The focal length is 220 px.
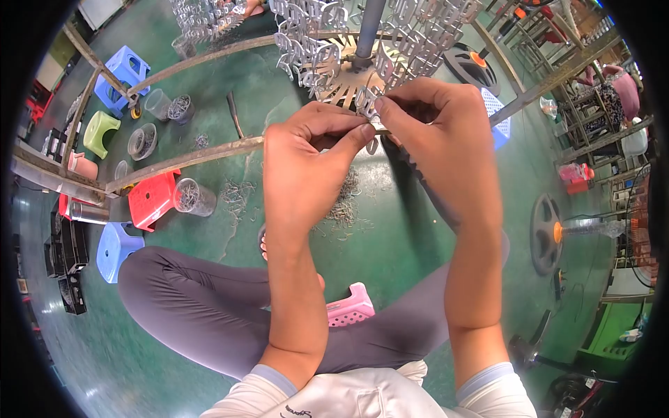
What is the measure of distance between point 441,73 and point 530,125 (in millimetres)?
768

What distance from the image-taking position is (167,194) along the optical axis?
54.6 cm

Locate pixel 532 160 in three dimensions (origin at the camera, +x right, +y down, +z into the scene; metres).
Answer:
(1.243, -0.294, 0.921)

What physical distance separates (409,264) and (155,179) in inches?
37.02

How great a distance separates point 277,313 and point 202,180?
0.617 meters

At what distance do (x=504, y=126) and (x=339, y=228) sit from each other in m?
0.859

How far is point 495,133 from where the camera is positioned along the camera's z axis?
2.306 ft

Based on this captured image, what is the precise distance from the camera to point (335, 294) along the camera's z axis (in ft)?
2.163

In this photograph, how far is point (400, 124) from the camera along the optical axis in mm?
149

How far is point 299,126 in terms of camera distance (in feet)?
0.543

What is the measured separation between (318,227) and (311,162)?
1.695 feet

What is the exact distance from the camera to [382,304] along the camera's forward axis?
2.201 feet

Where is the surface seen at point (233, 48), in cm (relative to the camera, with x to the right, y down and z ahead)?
(-39.9, -60.2, 57.8)

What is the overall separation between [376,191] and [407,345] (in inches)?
19.59

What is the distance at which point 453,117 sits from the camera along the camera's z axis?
0.125 m

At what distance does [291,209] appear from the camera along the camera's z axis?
172 millimetres

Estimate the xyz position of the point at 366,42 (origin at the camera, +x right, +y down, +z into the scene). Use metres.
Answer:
(0.043, -0.251, 0.254)

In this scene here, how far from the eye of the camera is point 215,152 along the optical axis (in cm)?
52.1
